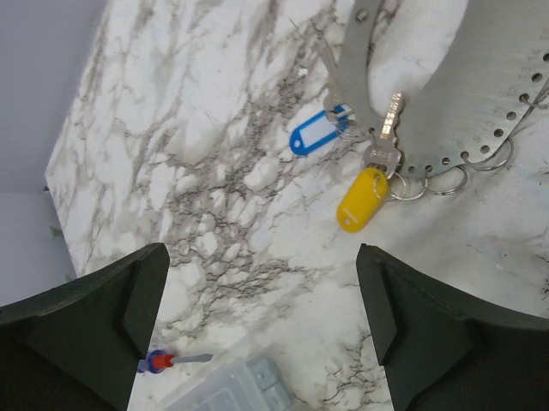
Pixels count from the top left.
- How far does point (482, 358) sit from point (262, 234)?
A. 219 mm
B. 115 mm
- A
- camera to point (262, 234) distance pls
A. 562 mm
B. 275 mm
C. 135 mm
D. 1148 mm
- B
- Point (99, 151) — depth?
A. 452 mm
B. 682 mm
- A
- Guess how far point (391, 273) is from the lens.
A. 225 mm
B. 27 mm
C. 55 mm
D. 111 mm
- D
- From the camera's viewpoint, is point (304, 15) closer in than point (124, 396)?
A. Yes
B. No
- B
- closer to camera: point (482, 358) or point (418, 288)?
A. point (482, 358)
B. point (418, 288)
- A
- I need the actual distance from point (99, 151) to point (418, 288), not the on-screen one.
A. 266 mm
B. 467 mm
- B
